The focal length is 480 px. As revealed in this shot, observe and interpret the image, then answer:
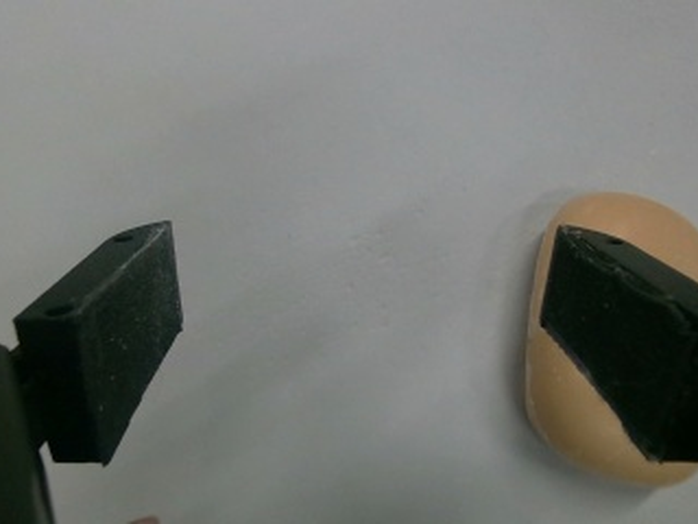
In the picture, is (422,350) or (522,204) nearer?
(422,350)

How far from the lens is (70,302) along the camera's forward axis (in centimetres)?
6.8

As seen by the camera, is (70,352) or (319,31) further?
(319,31)

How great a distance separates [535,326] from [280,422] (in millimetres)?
85

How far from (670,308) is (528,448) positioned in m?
0.10

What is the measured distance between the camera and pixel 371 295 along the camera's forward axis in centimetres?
16.3

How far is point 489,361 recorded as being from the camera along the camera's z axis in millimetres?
160

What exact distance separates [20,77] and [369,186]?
14.2cm

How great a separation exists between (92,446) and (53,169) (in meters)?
0.13

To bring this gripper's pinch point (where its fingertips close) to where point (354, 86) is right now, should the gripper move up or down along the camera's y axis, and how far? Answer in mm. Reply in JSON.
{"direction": "up", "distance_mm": 67}

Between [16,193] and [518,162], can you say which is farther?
[518,162]

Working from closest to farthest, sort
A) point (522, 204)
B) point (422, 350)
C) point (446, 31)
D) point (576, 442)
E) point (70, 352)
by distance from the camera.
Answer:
1. point (70, 352)
2. point (576, 442)
3. point (422, 350)
4. point (522, 204)
5. point (446, 31)

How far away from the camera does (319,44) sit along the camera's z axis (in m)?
0.20

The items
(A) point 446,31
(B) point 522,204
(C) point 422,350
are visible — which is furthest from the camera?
(A) point 446,31

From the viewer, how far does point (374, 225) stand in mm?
172

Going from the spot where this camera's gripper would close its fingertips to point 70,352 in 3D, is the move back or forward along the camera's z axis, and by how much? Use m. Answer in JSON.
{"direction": "back", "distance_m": 0.041}

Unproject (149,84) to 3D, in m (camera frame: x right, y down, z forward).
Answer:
(-0.078, -0.070, 0.182)

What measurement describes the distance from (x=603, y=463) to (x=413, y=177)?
110 mm

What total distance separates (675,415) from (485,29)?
0.19m

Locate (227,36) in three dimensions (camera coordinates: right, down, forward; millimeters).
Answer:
(-50, -94, 194)

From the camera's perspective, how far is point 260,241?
165 millimetres

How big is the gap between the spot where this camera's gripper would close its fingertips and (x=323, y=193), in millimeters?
70

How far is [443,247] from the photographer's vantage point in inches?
6.77

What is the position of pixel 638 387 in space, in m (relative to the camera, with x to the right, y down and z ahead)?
(0.047, 0.021, 0.079)

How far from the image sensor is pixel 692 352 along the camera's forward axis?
7.0 cm

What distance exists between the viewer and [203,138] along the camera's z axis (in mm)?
177

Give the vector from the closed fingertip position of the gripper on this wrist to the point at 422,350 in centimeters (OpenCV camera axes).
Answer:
(2.3, 3.4, 5.1)
